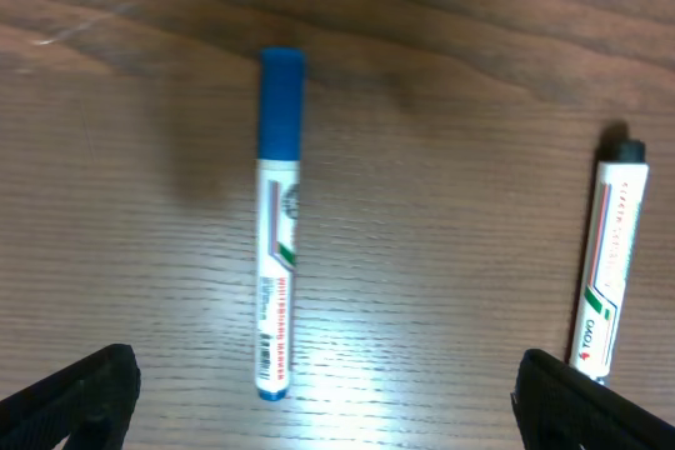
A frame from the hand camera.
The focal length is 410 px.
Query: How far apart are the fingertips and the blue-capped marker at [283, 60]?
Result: The blue-capped marker at [283, 60] is 0.102 metres away.
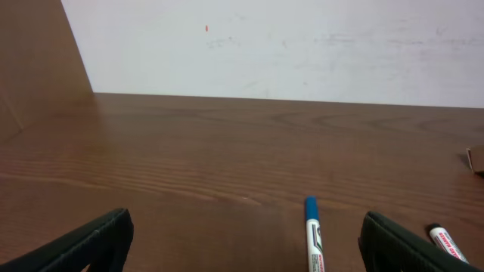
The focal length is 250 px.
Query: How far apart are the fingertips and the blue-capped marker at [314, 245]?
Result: The blue-capped marker at [314, 245] is 0.187 metres away.
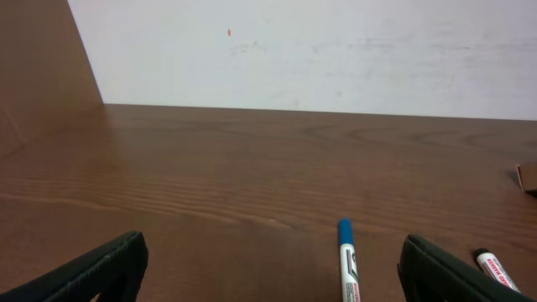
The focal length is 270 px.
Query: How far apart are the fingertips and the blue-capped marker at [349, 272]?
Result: The blue-capped marker at [349, 272] is 0.188 metres away.
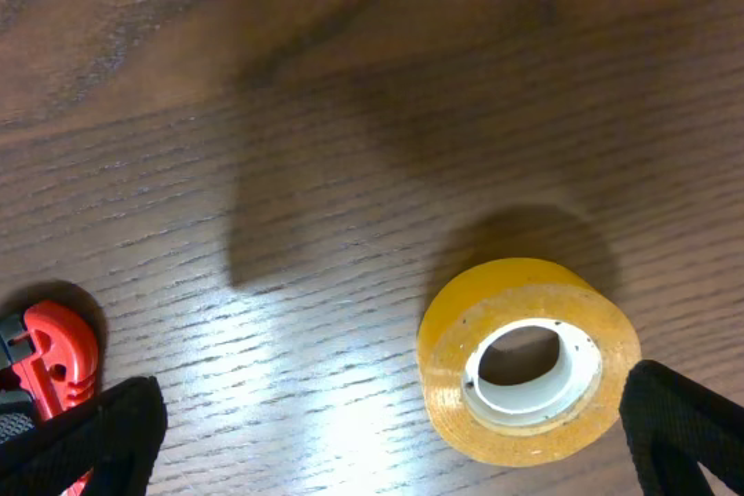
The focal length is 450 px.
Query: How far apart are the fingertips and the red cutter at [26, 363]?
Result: The red cutter at [26, 363] is 0.098 metres away.
